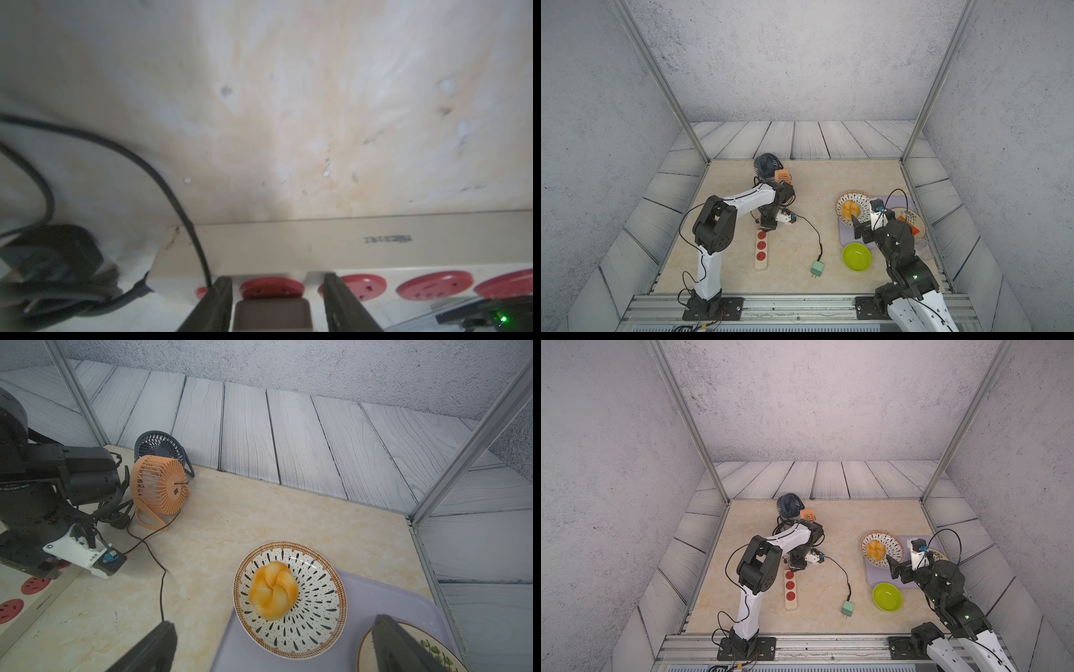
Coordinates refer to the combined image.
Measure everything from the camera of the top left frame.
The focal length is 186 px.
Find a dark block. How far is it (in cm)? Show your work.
Location: (271, 314)
Edge pixels: (234, 313), (311, 313)
Apparent span = 311 - 234 = 77 px
Physical span ≈ 3.9 cm
Depth = focal length · physical span / apparent span = 186 · 3.9 / 77 = 9.4 cm
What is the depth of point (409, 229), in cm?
10.2
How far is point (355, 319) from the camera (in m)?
0.067
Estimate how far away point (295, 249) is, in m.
0.098
